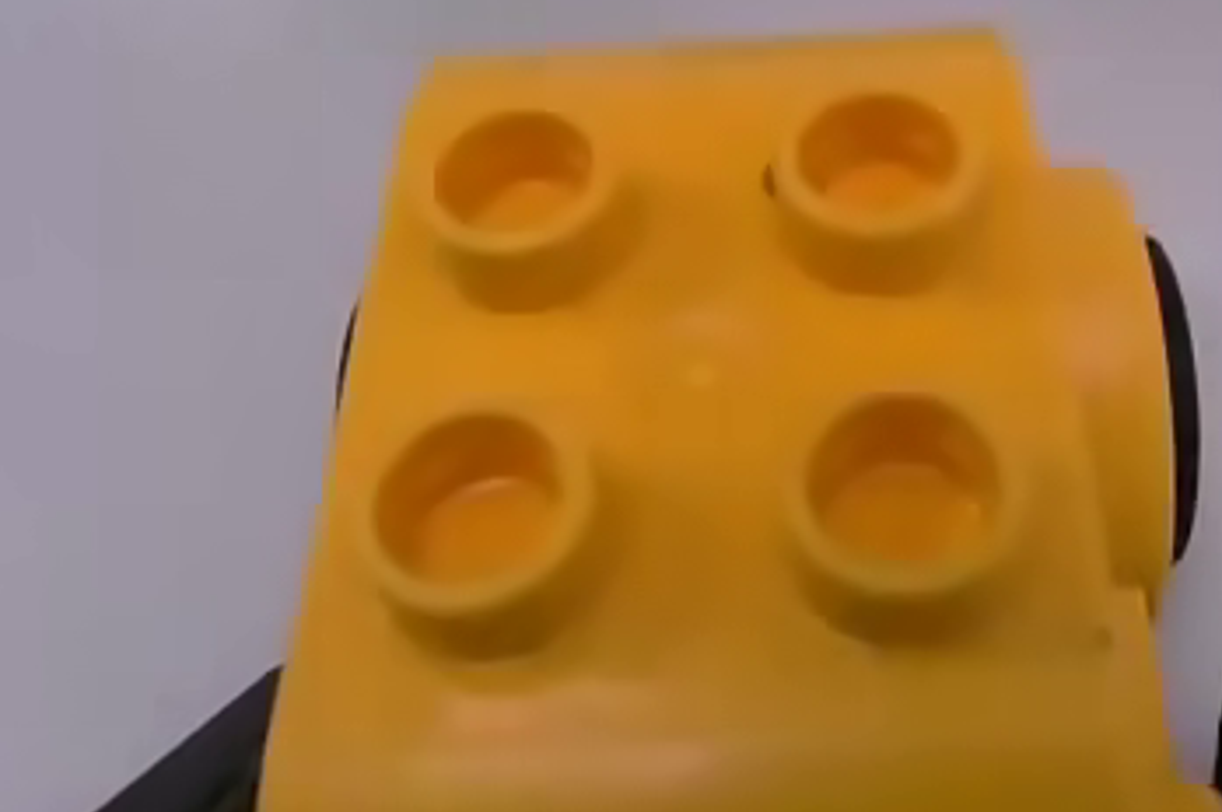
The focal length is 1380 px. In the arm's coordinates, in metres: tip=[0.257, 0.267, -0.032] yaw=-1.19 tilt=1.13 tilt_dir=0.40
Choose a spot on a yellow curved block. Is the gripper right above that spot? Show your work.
Yellow curved block: at (719, 722)
Going straight down, the gripper lands at: (784, 743)
Gap right in the picture: about 0.000 m
Gap up in the picture: about -0.014 m
Picture right, in the arm's axes = (cos(yaw), sin(yaw)) = (cos(-1.19), sin(-1.19)) = (0.372, -0.928)
Picture up, in the arm's axes = (-sin(yaw), cos(yaw)) = (0.928, 0.372)
Move = gap right * picture right + gap up * picture up = 0.000 * (0.372, -0.928) + (-0.014) * (0.928, 0.372) = (-0.013, -0.005) m
Target = tip + move = (0.257, 0.267) + (-0.013, -0.005) = (0.244, 0.262) m
Length of the move = sqrt((-0.013)^2 + (-0.005)^2) = 0.014 m
Lined up (within 0.02 m)? 0.014 < 0.02, so yes
